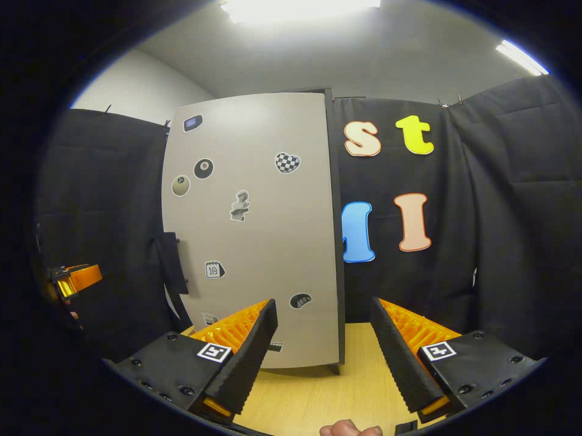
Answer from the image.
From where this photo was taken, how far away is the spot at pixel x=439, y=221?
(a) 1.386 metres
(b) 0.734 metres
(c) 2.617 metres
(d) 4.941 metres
b
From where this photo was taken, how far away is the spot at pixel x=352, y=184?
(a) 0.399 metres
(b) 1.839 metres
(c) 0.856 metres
c
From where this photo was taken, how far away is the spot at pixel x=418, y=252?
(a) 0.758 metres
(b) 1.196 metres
a
